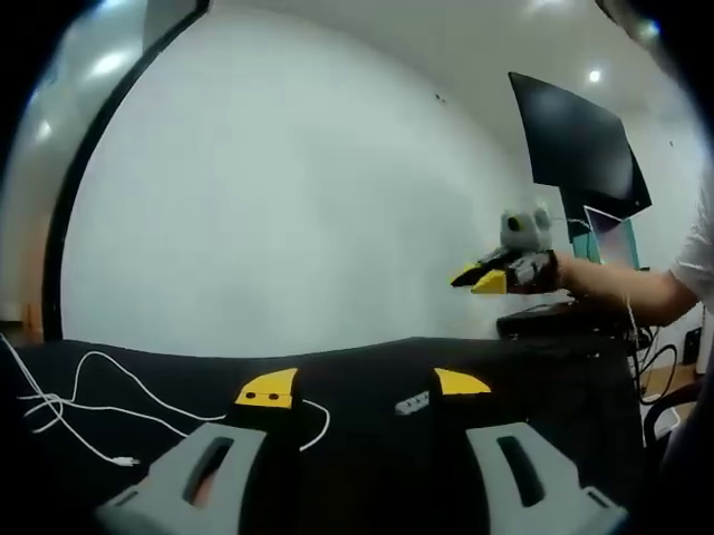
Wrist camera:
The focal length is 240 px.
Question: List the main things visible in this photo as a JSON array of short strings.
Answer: ["white wall", "black table", "white cable", "gripper with yellow fingertips", "person's arm", "handheld device with yellow tips", "black monitor", "laptop"]

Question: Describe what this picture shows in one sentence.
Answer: A gripper with yellow fingertips is over a black table with a white cable on it, while on the right a person's arm extends with a yellow-tipped device at the hand, in front of a white wall and near a black monitor.

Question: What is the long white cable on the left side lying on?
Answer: the black table surface

Question: Please report the distance between the lens and the white wall near (290, 201). No need to be exact. Tell me briefly.
Answer: About 0.65 m.

